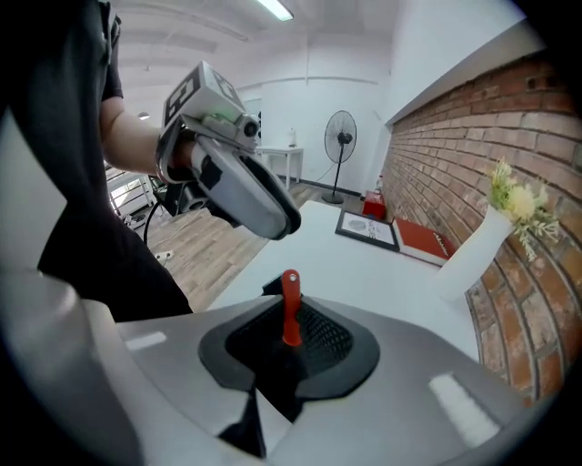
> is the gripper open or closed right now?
It looks closed or nearly closed around the red object.
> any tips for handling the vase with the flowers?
Grip gently and keep it upright.
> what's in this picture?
A wrist camera view of a gripper by a slim red object, with a white table, a vase of flowers, a brick wall, a standing fan and a person wearing another gripper-like device.
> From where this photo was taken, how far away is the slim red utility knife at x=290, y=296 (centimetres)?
roughly 10.3 centimetres
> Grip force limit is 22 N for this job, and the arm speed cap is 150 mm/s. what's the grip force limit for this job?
22 N
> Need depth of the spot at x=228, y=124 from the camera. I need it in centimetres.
roughly 10.9 centimetres
